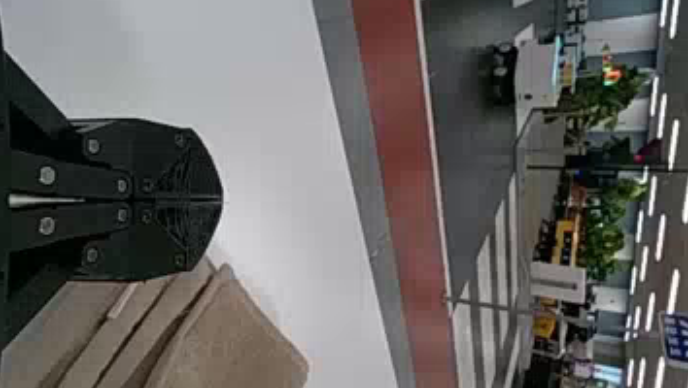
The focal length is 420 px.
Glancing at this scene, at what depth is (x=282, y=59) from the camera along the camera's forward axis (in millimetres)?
411

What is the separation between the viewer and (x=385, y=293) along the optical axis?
8.903 ft

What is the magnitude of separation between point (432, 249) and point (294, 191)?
9.916ft

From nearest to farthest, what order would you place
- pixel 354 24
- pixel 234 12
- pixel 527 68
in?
pixel 234 12, pixel 354 24, pixel 527 68

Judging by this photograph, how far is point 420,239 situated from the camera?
308.9 cm

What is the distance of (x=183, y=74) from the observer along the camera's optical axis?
32.1 centimetres

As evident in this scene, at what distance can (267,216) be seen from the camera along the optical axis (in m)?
0.41

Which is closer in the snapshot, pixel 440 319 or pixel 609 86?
pixel 440 319

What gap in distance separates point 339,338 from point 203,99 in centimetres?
33.2

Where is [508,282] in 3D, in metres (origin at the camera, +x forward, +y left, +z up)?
(6.119, -2.441, -1.315)

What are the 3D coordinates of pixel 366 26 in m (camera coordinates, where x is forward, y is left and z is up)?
(2.225, -0.120, 0.886)

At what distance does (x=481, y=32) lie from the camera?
13.917 feet

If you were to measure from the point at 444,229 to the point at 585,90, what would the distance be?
6.07 metres

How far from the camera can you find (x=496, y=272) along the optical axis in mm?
5436

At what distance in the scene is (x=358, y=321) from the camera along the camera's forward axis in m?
0.56

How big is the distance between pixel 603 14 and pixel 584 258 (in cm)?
742.0

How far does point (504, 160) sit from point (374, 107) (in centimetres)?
379.3

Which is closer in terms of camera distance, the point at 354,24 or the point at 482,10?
the point at 354,24

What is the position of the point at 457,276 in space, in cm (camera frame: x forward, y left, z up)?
(397.2, -109.0, -79.2)

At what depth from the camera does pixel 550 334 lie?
7933 mm

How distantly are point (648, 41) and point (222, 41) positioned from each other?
14393 mm

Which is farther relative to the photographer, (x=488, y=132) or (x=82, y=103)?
(x=488, y=132)

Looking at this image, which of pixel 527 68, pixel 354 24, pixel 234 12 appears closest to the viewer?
pixel 234 12
